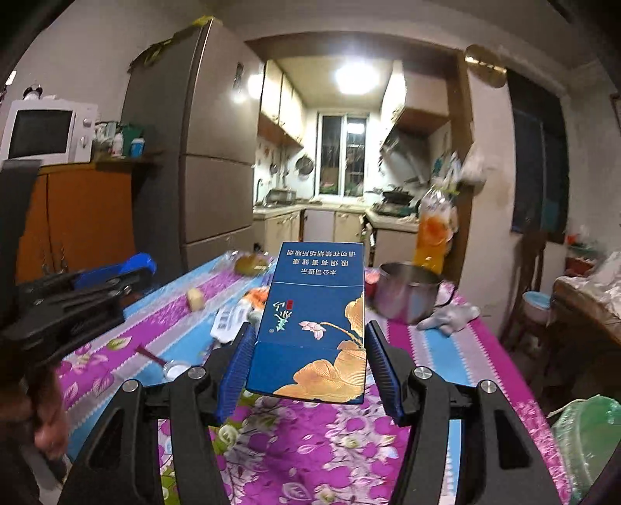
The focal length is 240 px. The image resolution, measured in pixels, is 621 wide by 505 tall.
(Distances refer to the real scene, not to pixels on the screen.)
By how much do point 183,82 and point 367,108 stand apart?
3.094 m

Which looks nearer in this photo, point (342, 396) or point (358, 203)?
point (342, 396)

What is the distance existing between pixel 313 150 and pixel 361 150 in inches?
29.16

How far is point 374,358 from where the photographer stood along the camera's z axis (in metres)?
0.098

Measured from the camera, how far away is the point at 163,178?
0.782m

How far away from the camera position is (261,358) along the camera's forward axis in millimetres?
105

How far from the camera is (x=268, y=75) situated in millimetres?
1635

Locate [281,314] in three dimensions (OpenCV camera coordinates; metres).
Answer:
(-0.015, 0.025, 0.120)

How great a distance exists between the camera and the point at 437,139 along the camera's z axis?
163.9 cm

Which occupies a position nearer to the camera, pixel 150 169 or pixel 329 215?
pixel 150 169

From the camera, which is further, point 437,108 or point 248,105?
point 437,108

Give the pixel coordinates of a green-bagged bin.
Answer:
(585, 435)

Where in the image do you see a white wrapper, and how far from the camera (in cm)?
(229, 323), 29.8 cm

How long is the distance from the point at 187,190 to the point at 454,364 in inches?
37.31

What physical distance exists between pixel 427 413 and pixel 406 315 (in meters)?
0.404

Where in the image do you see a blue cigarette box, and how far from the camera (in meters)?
(314, 323), 0.115 meters

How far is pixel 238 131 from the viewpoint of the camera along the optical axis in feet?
3.316

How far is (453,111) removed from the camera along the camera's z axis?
3.870 ft

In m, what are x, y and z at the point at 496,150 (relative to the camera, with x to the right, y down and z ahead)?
(1.191, -0.732, 1.031)

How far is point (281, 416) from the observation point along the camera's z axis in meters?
0.226
